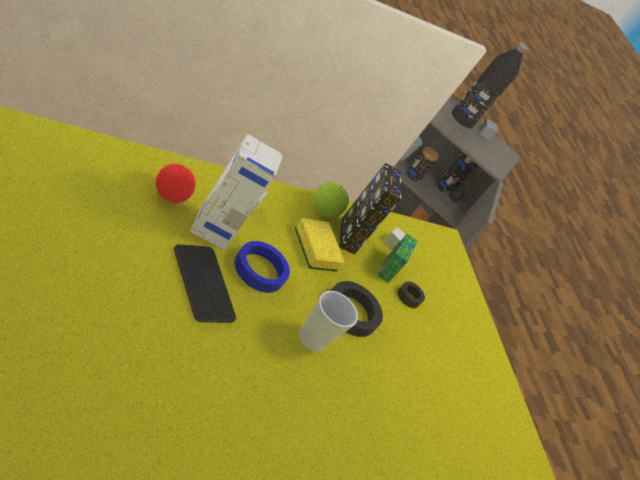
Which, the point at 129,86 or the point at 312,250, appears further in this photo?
the point at 129,86

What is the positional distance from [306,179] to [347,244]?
0.601m

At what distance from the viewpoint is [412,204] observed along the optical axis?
3047 mm

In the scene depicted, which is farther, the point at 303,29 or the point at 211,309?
the point at 303,29

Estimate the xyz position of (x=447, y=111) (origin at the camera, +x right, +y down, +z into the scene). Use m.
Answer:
(0.415, -0.418, 2.730)

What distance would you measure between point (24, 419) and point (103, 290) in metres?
0.266

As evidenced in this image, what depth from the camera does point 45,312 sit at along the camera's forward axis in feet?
4.045

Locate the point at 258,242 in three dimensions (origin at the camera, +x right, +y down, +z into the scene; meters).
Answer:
(-0.113, 0.005, 1.541)

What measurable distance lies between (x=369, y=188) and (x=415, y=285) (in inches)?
8.68

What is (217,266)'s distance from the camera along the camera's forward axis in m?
1.469

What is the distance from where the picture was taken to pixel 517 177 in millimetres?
4262

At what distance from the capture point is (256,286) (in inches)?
58.51

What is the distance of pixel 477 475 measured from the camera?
1474 millimetres

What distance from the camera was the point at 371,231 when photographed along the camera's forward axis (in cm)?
166.1

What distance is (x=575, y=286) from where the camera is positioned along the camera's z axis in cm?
384.1

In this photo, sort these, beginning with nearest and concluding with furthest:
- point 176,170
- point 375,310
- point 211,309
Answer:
point 211,309 < point 176,170 < point 375,310

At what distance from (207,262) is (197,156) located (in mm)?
711
